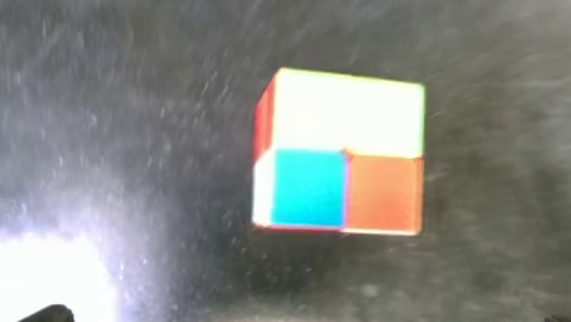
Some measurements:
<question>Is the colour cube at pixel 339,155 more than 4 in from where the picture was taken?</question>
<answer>Yes</answer>
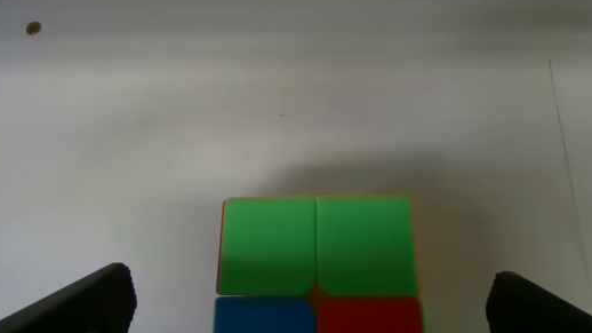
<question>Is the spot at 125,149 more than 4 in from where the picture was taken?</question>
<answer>Yes</answer>
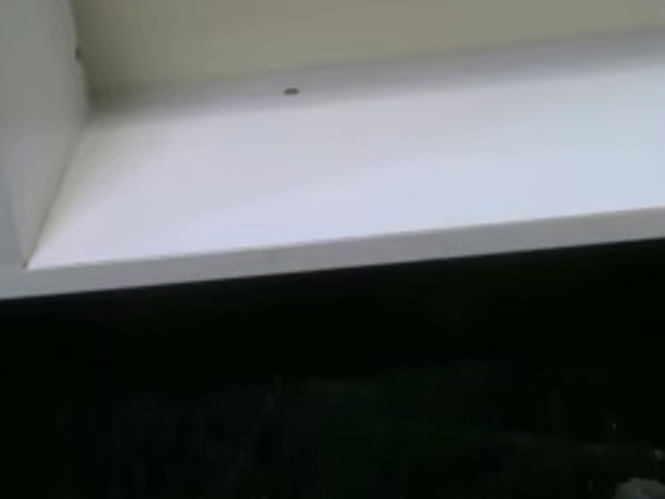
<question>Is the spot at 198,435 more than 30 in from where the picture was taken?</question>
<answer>No</answer>
